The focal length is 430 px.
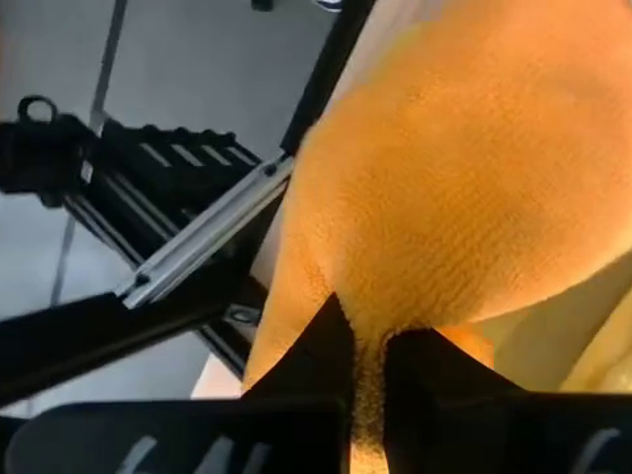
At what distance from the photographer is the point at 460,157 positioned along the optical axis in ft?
0.297

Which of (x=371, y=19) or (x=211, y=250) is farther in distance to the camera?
(x=211, y=250)

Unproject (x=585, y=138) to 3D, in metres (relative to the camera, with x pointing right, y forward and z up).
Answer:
(0.060, 0.093, 0.022)

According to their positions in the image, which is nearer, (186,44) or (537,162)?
(537,162)

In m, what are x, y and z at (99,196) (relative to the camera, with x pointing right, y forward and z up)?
(-0.203, 0.402, 0.038)

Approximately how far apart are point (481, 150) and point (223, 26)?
4.136ft

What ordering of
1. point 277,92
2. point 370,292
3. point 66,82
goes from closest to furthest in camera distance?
point 370,292 → point 277,92 → point 66,82

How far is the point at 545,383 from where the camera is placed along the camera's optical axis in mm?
230

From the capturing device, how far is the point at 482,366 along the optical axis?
0.220 ft

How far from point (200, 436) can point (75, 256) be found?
2.389 m

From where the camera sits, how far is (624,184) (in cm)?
9.6

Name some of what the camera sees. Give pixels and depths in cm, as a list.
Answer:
- orange towel (487, 184): 8.9 cm

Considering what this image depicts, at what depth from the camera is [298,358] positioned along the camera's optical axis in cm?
7.0

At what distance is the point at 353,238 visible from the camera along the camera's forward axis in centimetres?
8.8

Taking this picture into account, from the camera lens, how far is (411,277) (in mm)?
84

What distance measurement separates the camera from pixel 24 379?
224 millimetres

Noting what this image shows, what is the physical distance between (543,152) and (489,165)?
0.042 feet

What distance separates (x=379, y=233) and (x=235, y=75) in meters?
1.208
